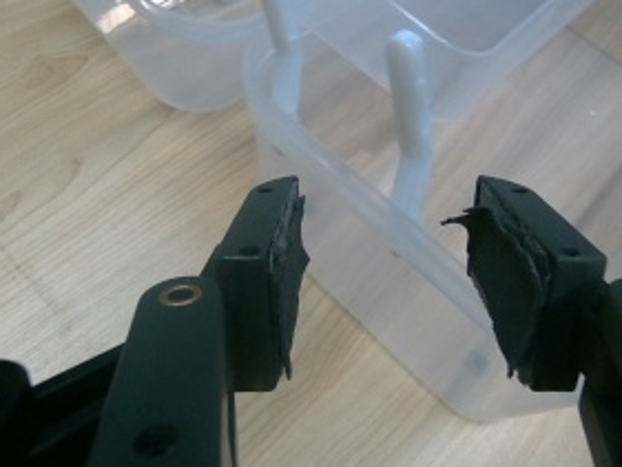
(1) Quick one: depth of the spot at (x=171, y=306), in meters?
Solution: Somewhere near 0.075 meters.
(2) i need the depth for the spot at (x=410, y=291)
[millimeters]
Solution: Around 190 millimeters.
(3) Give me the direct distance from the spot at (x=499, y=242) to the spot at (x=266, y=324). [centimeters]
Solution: Around 4.9 centimeters.
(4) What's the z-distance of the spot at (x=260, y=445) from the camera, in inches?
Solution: 8.4 inches or so.
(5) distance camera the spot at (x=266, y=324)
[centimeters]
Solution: 8.3 centimeters, roughly.
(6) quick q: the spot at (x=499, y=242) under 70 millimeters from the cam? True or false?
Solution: False
